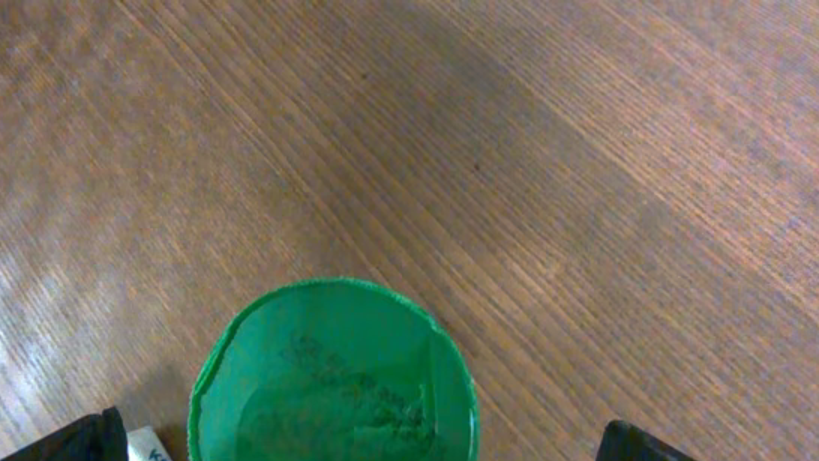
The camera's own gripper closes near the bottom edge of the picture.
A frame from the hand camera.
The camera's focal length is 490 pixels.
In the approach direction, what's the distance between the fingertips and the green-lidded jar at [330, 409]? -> 1.4 cm
